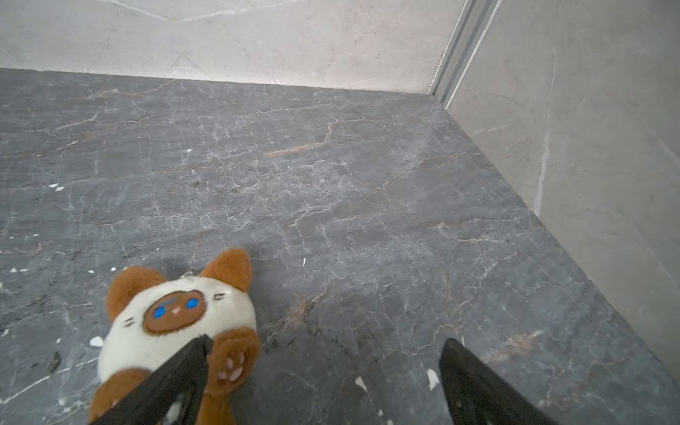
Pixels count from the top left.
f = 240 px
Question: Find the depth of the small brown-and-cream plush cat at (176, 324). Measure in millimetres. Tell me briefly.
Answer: That's 121 millimeters.

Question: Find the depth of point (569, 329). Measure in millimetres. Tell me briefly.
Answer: That's 188 millimeters.

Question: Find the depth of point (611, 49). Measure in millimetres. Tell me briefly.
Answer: That's 246 millimeters.

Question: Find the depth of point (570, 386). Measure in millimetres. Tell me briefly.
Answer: That's 162 millimeters.

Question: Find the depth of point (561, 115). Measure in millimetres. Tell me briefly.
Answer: That's 289 millimeters.

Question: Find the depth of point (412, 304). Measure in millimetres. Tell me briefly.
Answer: That's 184 millimeters.

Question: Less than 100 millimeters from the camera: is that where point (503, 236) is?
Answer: Nope.

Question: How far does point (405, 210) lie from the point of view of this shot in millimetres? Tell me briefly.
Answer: Its depth is about 244 millimeters.

